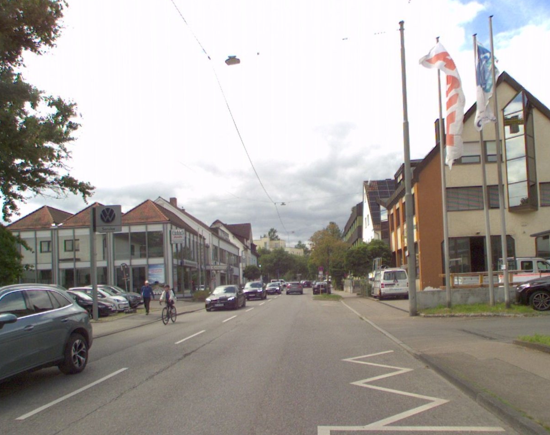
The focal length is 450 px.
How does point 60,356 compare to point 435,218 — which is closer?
point 60,356

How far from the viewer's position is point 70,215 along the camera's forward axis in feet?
153

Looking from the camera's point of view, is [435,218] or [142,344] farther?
[435,218]

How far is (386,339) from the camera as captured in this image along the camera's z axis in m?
10.9

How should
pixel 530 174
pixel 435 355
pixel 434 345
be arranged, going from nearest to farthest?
pixel 435 355 → pixel 434 345 → pixel 530 174

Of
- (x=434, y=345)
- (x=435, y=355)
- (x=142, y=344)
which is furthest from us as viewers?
(x=142, y=344)

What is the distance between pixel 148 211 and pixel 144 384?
1373 inches

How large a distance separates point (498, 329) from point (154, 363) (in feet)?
28.4

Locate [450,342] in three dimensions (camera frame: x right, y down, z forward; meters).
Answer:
(3.82, 2.70, 9.37)

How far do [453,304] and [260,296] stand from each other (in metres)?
22.9

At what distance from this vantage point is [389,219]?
124 ft

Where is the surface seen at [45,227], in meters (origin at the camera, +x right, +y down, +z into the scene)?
(-20.03, 1.04, 39.21)

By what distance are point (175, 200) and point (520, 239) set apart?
4281 centimetres

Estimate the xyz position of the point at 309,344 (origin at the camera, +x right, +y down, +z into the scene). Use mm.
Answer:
(820, 2994, 10280)

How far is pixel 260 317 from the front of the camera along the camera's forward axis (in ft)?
59.5

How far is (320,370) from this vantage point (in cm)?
716

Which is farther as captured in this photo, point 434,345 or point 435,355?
point 434,345

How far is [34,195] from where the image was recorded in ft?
50.0

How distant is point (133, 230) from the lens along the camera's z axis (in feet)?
126

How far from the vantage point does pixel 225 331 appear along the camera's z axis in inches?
531

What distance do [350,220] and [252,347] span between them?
6189 centimetres

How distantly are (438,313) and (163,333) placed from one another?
955cm

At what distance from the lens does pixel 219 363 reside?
7.95 m
